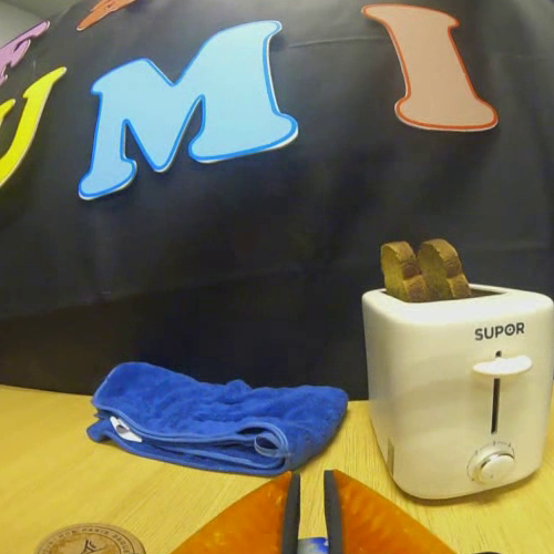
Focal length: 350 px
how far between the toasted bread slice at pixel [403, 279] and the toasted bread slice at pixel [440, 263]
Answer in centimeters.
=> 3.9 cm.
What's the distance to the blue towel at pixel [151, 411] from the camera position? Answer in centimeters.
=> 39.2 cm.
